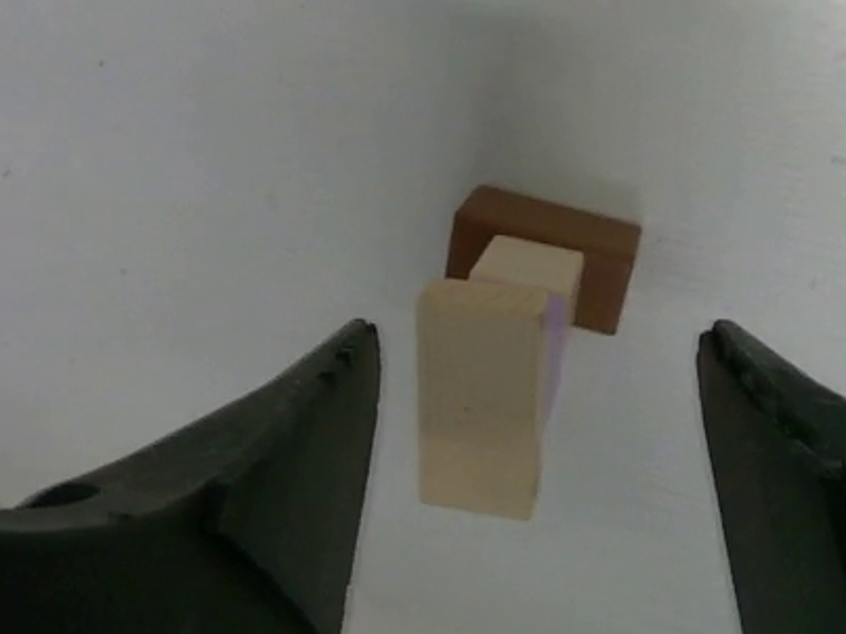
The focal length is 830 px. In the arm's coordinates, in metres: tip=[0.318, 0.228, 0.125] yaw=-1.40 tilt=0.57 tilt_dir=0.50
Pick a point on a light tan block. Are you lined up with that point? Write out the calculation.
Light tan block: pixel (485, 332)
Going straight down, the gripper lands at: (627, 155)
Offset right in the image ≈ -0.020 m
Offset up in the image ≈ -0.019 m
Image right, in the arm's axes = (cos(yaw), sin(yaw)) = (cos(-1.40), sin(-1.40)) = (0.170, -0.985)
Image up, in the arm's axes = (-sin(yaw), cos(yaw)) = (0.985, 0.170)
Move = offset right × image right + offset up × image up = -0.020 × (0.170, -0.985) + (-0.019) × (0.985, 0.170) = (-0.022, 0.016) m
Goal = tip + move = (0.318, 0.228) + (-0.022, 0.016) = (0.296, 0.244) m
Length of the move = √((-0.022)² + 0.016²) = 0.027 m
Lined up (within 0.02 m)? 0.027 ≥ 0.02, so no
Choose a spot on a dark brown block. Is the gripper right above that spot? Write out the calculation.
Dark brown block: pixel (490, 213)
Going straight down, the gripper lands at: (627, 155)
Offset right in the image ≈ -0.041 m
Offset up in the image ≈ -0.015 m
Image right, in the arm's axes = (cos(yaw), sin(yaw)) = (cos(-1.40), sin(-1.40)) = (0.170, -0.985)
Image up, in the arm's axes = (-sin(yaw), cos(yaw)) = (0.985, 0.170)
Move = offset right × image right + offset up × image up = -0.041 × (0.170, -0.985) + (-0.015) × (0.985, 0.170) = (-0.022, 0.038) m
Goal = tip + move = (0.318, 0.228) + (-0.022, 0.038) = (0.296, 0.266) m
Length of the move = √((-0.022)² + 0.038²) = 0.044 m
Lined up (within 0.02 m)? 0.044 ≥ 0.02, so no
